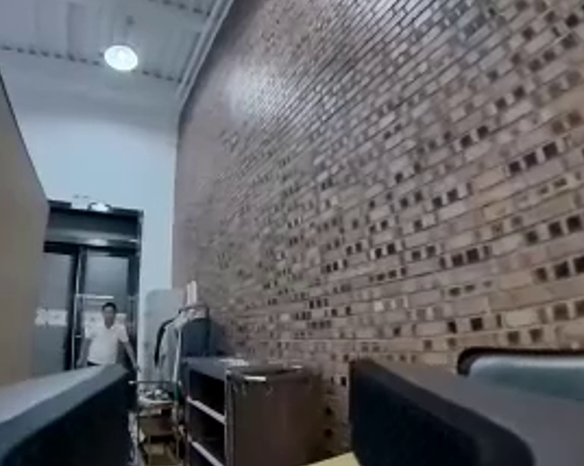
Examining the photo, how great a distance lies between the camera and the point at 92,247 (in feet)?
14.593

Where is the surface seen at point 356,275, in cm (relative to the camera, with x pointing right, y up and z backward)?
(32.1, -21.3, -166.0)

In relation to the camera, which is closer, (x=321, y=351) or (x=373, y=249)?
(x=373, y=249)

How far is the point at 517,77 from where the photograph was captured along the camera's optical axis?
100.3 centimetres

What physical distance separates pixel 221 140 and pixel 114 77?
11.380 ft

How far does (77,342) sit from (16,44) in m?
5.191

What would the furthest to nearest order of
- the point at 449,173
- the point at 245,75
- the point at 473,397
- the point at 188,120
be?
the point at 188,120
the point at 245,75
the point at 449,173
the point at 473,397

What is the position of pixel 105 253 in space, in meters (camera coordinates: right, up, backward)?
(-2.826, -0.365, -4.549)

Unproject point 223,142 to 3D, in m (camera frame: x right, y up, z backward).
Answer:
(-0.742, 0.995, -3.472)

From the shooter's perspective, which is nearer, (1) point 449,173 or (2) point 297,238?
(1) point 449,173

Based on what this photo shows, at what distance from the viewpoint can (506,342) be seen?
1.021m

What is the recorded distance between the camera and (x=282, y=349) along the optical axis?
2159 millimetres

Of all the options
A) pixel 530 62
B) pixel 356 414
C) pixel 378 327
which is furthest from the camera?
pixel 378 327

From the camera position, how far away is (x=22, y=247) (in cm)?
86.2

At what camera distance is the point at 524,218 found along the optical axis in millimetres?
1005

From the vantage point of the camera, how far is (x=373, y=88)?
1616mm

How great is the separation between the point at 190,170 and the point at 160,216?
1.085m

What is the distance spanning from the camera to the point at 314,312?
6.270ft

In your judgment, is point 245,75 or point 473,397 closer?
point 473,397

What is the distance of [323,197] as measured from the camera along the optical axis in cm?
192.7

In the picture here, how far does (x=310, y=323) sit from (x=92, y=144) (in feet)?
15.763

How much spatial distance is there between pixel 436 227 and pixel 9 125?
4.828 ft

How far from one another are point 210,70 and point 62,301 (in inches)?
158.63
